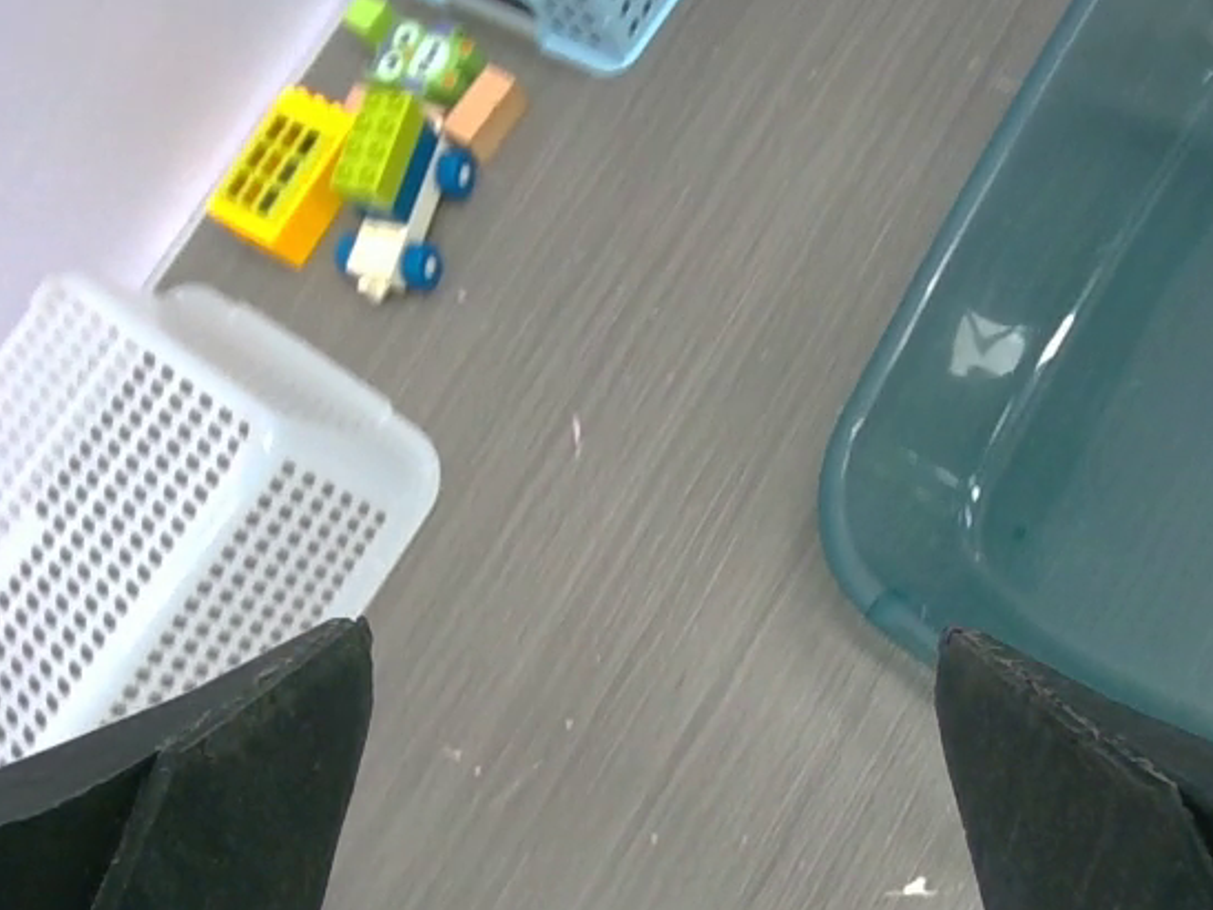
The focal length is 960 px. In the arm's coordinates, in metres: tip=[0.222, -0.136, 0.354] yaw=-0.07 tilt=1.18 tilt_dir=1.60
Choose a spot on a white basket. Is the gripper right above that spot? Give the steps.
White basket: at (107, 545)
Going straight down, the gripper lands at: (836, 756)
Error right in the image ≈ -0.348 m
Error up in the image ≈ 0.104 m
Image right, in the arm's axes = (cos(yaw), sin(yaw)) = (cos(-0.07), sin(-0.07)) = (0.998, -0.070)
Image up, in the arm's axes = (-sin(yaw), cos(yaw)) = (0.070, 0.998)
Move = error right × image right + error up × image up = -0.348 × (0.998, -0.070) + 0.104 × (0.070, 0.998) = (-0.340, 0.128) m
Target = tip + move = (0.222, -0.136) + (-0.340, 0.128) = (-0.118, -0.008) m
Distance to move = √((-0.340)² + 0.128²) = 0.363 m
Lined up (within 0.02 m)? 0.363 ≥ 0.02, so no
